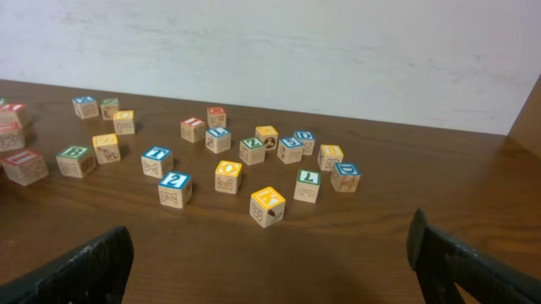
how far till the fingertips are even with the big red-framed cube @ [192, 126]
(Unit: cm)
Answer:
35.2 cm
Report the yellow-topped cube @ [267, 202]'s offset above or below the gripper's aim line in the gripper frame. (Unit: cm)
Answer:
down by 11.0 cm
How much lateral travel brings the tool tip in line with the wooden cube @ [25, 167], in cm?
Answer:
left by 29.4 cm
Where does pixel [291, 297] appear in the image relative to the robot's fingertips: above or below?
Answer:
below
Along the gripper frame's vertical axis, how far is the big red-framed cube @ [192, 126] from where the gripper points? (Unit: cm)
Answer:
down by 7.8 cm
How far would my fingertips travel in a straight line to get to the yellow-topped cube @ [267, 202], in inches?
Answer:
8.5 in
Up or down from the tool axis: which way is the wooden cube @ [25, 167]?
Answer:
down
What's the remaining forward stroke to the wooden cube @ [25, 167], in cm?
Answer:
21.6 cm
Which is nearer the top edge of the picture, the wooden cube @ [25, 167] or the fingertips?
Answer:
the wooden cube @ [25, 167]
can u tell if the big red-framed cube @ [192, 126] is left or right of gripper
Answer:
left
